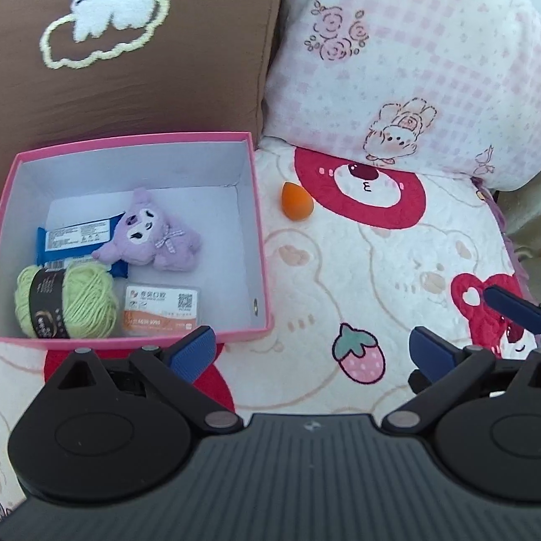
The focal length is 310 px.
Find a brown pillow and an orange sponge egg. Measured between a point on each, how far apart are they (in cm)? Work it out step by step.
Brown pillow: pixel (120, 79), depth: about 24.2 cm
Orange sponge egg: pixel (295, 199), depth: about 39.3 cm
Difference in the image plane: about 21.4 cm
Depth difference = 39.3 - 24.2 = 15.1 cm
Straight-line distance = sqrt(difference in the image plane^2 + depth difference^2) = sqrt(21.4^2 + 15.1^2) = 26.2 cm
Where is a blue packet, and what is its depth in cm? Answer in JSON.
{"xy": [74, 239], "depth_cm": 29.0}
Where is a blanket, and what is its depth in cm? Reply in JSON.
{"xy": [349, 270], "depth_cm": 40.6}
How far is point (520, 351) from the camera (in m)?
0.428
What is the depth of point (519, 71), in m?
0.337
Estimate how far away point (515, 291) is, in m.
0.475
